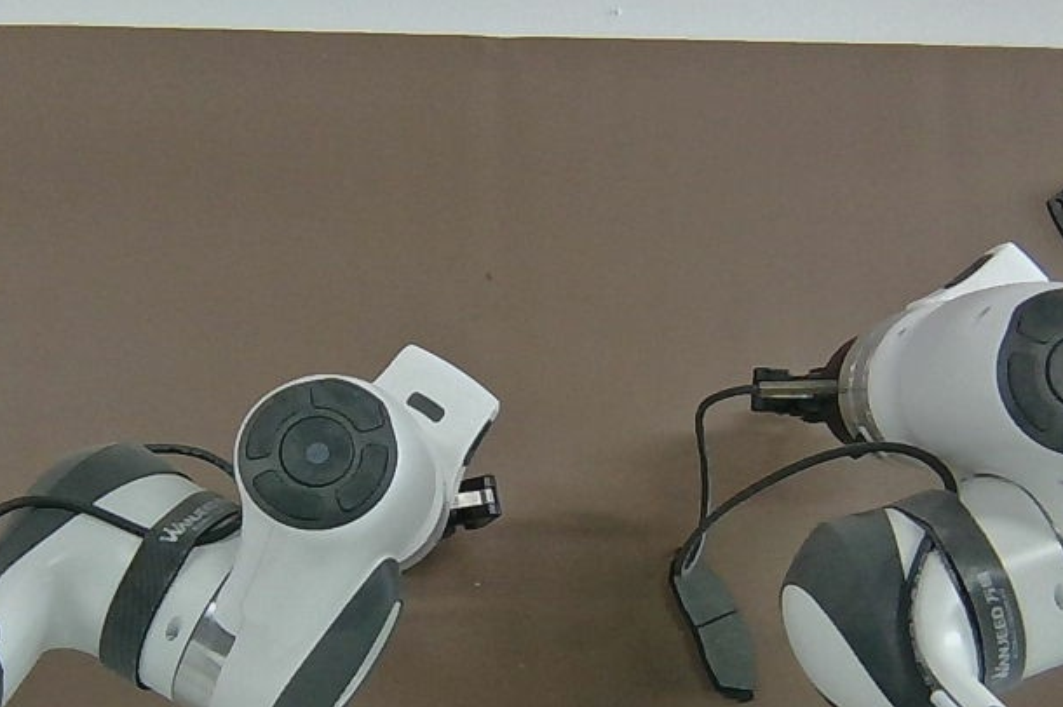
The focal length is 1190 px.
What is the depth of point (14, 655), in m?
0.520
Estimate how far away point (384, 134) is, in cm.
92.4
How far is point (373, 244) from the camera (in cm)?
90.2
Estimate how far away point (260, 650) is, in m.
0.542
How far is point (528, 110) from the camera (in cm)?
92.3
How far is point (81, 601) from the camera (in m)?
0.555
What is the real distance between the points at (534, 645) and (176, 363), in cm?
33.9
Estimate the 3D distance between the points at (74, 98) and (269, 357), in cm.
26.0
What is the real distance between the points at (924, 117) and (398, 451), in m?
0.612
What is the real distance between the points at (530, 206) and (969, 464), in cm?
46.0
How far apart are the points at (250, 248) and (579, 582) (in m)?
0.352
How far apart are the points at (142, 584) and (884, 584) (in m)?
0.335
